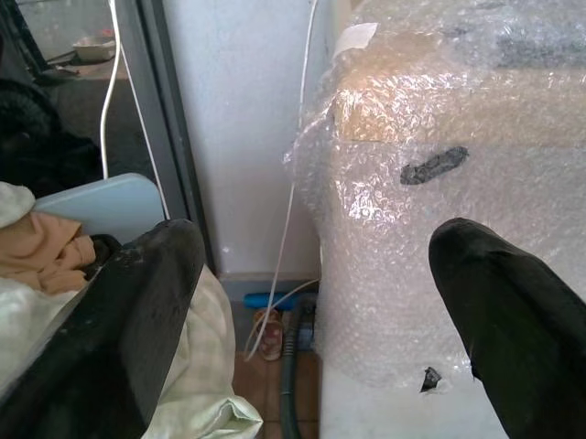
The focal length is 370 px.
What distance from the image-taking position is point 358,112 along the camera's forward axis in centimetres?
29.3

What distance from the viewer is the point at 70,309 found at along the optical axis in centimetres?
6.0

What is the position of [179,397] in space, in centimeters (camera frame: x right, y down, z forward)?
(-10.3, 15.3, 31.5)

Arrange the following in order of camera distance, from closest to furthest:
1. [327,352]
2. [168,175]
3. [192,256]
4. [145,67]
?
[192,256] → [327,352] → [145,67] → [168,175]

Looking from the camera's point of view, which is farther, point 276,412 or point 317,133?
point 276,412

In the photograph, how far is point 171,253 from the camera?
0.08 m

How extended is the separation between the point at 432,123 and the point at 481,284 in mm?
237

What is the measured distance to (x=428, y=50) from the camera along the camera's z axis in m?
0.29

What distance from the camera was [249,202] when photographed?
3.143 ft

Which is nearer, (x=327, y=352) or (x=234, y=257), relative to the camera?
(x=327, y=352)

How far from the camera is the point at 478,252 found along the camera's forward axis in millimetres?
81

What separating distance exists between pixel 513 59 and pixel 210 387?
1.247 ft

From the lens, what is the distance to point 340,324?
406mm

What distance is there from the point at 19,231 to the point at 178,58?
50.9 centimetres

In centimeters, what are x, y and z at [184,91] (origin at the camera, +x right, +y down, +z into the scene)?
(-25.4, -28.6, 81.3)

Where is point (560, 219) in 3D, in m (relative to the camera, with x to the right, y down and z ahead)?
(0.206, 0.000, 0.288)

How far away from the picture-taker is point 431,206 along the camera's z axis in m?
0.31

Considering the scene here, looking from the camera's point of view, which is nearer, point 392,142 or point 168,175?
point 392,142

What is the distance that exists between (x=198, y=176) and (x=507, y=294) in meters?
0.91

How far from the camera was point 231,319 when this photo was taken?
403 millimetres

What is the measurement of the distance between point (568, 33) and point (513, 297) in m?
0.31

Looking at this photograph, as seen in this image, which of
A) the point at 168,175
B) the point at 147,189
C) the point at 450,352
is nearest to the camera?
the point at 450,352

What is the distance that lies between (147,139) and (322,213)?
612 millimetres
